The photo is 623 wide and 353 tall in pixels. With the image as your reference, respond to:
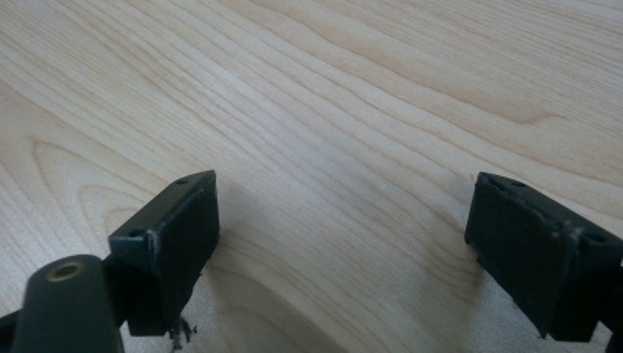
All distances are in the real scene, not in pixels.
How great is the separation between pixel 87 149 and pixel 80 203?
0.02 meters

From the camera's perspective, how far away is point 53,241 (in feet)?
0.33

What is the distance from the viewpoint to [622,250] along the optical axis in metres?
0.06

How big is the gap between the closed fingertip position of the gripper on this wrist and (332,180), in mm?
5

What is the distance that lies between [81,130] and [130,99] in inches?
0.83

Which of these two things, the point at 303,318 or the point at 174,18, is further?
the point at 174,18

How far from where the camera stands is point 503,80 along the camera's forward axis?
132 mm

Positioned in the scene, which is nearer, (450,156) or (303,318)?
(303,318)

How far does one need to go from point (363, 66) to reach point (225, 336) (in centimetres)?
11.3

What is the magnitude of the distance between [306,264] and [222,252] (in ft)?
0.09

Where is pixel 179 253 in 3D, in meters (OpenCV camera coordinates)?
(-0.029, 0.017, 0.069)

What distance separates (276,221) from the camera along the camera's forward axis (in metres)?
0.10

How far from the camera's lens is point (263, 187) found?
110 millimetres

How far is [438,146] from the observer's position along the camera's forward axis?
4.61 inches

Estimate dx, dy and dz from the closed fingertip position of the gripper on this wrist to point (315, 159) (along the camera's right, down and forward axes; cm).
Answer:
(-0.7, -1.2, 0.2)

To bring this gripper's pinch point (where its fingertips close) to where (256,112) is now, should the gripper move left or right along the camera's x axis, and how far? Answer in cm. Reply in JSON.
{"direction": "left", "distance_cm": 3.0}

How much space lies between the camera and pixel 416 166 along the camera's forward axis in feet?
0.37

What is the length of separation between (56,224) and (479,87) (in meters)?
0.16

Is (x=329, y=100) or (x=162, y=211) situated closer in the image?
(x=162, y=211)

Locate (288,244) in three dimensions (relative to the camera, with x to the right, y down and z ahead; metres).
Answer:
(-0.007, 0.022, 0.101)

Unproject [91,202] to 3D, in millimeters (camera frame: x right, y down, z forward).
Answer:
(-74, 9, 108)

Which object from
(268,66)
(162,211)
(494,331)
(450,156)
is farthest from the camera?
(268,66)

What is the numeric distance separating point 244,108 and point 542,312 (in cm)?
11.0

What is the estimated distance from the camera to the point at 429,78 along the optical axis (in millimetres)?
133

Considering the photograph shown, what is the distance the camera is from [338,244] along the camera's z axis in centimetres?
10.0

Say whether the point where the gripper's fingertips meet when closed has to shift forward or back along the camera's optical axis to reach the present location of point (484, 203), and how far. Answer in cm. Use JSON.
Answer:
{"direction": "back", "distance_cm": 3.1}

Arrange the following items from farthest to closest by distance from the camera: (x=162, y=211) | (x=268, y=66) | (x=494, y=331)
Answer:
(x=268, y=66) > (x=494, y=331) > (x=162, y=211)
